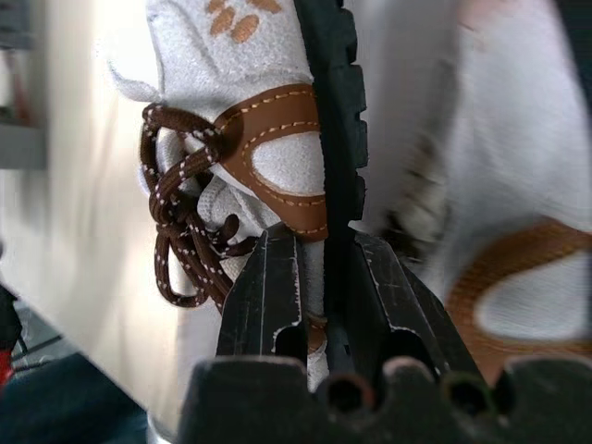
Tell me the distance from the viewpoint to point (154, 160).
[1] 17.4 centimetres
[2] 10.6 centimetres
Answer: 2
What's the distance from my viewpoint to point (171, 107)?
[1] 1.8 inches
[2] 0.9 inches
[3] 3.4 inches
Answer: 3
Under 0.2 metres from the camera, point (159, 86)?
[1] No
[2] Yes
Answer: 2
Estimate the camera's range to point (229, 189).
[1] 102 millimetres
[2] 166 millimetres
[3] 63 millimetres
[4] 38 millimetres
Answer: 1
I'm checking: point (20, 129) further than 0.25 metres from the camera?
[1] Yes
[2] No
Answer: 1
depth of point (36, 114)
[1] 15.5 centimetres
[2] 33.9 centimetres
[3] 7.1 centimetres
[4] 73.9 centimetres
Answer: 2
